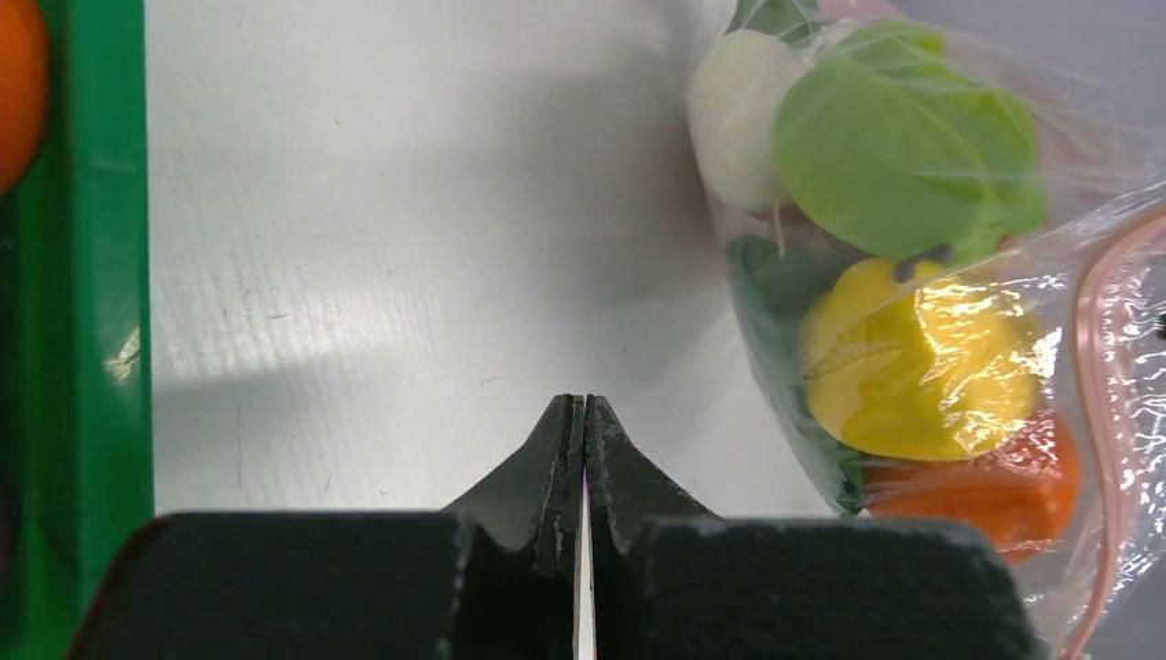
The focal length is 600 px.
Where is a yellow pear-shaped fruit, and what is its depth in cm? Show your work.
Location: (920, 370)
Opposite edges: (899, 457), (939, 279)
Span in the image = √((939 − 899)² + (457 − 279)²) = 182 px
Real span ≈ 5.4 cm
Depth = focal length × real span / span in the image = 600 × 5.4 / 182 = 17.8 cm
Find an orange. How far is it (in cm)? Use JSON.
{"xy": [35, 69], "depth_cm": 10.1}
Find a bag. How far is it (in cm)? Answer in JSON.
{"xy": [932, 178], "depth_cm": 16.3}
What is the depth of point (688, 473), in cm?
34.7
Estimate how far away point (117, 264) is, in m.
0.11
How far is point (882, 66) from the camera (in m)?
0.17
